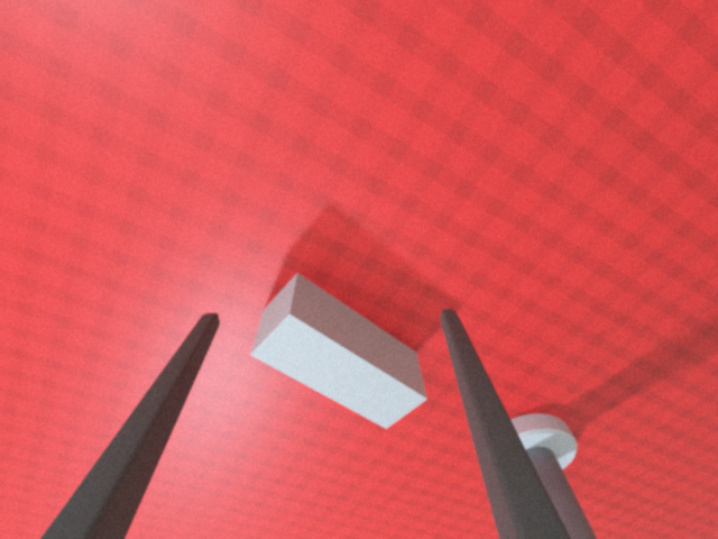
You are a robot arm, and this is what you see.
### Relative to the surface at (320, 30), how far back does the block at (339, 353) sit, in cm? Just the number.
5.7

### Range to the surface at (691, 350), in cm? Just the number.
34.6

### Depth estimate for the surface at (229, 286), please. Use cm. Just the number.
29.1

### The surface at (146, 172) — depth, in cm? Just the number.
24.3

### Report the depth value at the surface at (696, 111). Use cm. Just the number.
23.6

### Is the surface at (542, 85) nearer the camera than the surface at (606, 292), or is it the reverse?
surface at (542, 85)

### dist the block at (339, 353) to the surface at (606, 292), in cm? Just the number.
22.3

